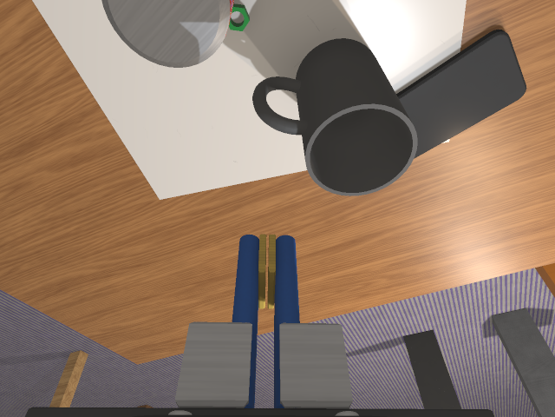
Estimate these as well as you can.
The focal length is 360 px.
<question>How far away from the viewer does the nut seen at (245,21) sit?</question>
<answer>268 mm</answer>
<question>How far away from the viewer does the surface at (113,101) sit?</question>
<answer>318 mm</answer>
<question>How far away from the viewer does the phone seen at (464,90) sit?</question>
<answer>312 mm</answer>
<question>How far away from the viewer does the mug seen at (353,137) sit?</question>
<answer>305 mm</answer>
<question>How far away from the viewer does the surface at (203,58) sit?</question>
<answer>165 mm</answer>
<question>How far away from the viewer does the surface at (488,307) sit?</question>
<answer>1965 mm</answer>
